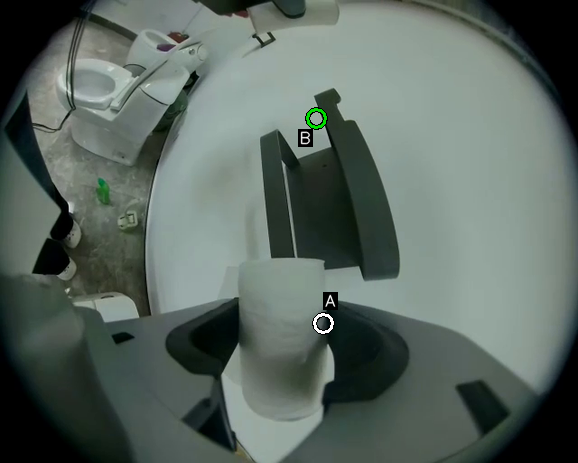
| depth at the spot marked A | 7.9 centimeters |
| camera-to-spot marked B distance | 20.7 centimeters |
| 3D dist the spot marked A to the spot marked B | 30.0 centimeters |
